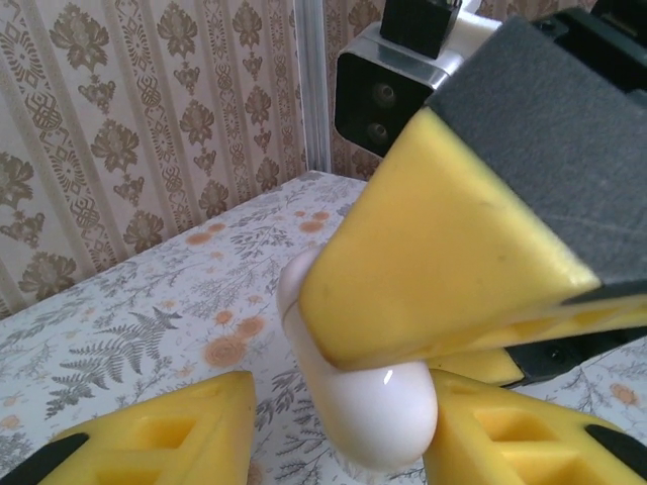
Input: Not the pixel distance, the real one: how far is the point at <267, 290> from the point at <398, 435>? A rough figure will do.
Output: Taking depth into account, the point at <267, 290> and the point at <398, 435> are 45 cm apart.
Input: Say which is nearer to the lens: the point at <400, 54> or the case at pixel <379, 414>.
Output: Weighing the point at <400, 54> against the case at pixel <379, 414> for camera distance, the nearer is the case at pixel <379, 414>.
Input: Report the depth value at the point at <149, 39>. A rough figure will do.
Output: The point at <149, 39> sits 55 cm from the camera.
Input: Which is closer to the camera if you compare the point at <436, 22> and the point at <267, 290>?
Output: Comparing the point at <436, 22> and the point at <267, 290>, the smaller distance from the camera belongs to the point at <436, 22>.
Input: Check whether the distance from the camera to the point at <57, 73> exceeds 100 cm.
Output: No.
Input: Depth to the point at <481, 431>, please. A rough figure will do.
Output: The picture puts the point at <481, 431> at a depth of 6 cm.
